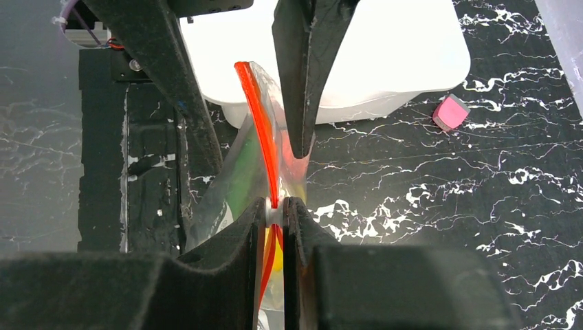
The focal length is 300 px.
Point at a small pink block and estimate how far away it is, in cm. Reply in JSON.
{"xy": [452, 111], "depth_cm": 47.2}
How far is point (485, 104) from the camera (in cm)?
51.3
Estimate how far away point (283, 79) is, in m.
0.147
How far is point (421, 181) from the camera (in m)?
0.454
